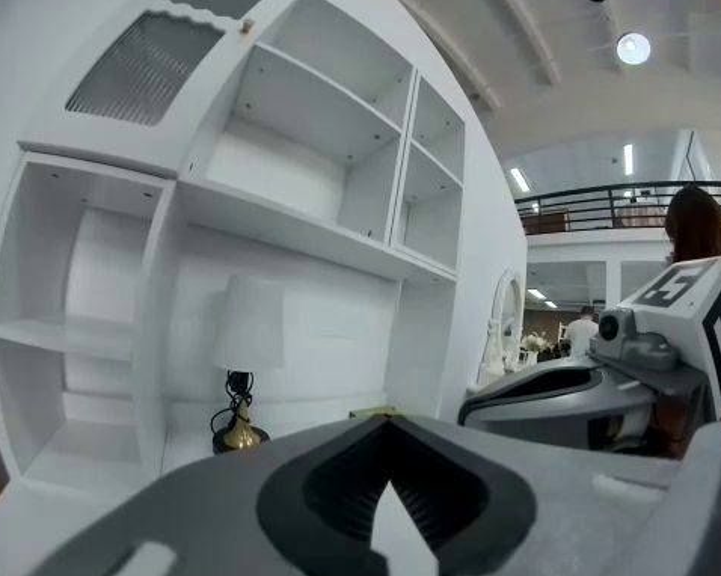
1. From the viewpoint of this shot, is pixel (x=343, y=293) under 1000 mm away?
Yes
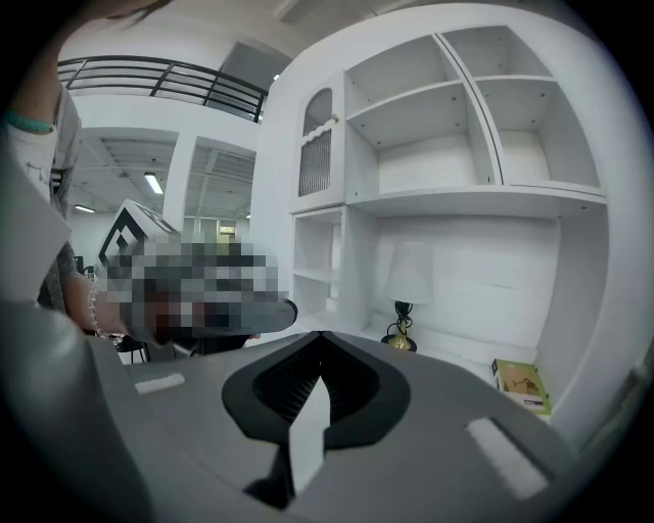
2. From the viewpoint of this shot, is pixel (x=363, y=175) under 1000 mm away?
Yes
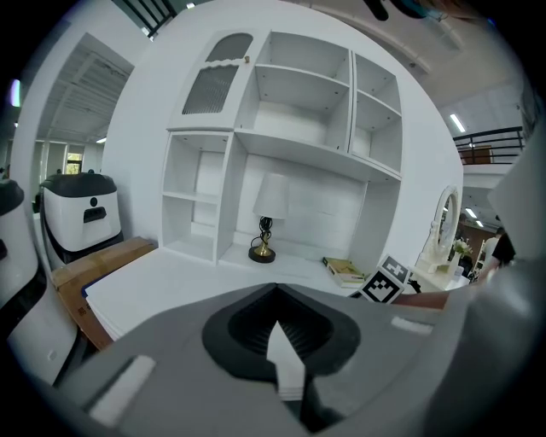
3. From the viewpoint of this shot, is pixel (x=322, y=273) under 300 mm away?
No
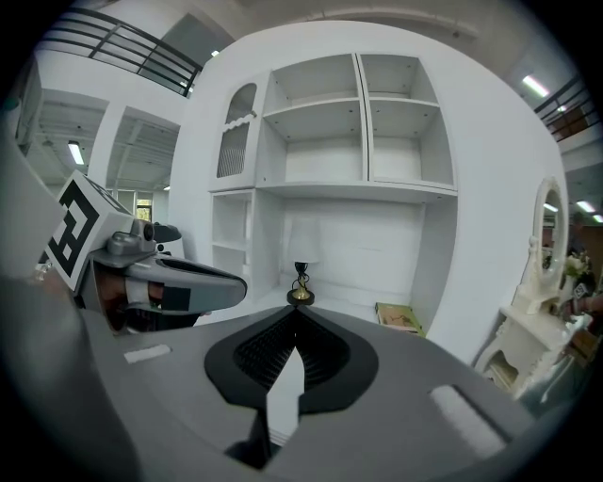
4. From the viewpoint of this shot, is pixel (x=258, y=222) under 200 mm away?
No
